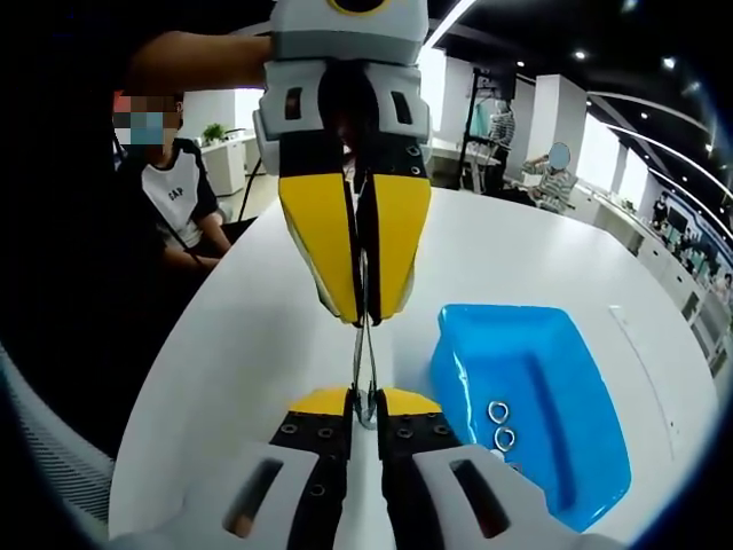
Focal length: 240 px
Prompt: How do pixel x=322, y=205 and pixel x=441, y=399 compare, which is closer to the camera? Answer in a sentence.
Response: Pixel x=322, y=205 and pixel x=441, y=399 differ in depth, and the closer of them is pixel x=322, y=205.

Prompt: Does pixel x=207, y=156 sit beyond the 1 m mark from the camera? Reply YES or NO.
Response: YES

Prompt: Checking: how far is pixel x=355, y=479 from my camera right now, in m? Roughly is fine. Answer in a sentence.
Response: The scene depth at pixel x=355, y=479 is 0.11 m.

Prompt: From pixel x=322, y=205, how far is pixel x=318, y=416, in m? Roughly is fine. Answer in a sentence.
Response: The distance of pixel x=322, y=205 from pixel x=318, y=416 is about 0.07 m.

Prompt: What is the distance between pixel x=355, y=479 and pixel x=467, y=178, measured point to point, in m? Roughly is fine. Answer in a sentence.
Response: Measured point to point, pixel x=355, y=479 and pixel x=467, y=178 are 2.38 m apart.

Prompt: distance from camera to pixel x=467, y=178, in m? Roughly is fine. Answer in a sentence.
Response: The distance between the camera and pixel x=467, y=178 comes out to 2.01 m.

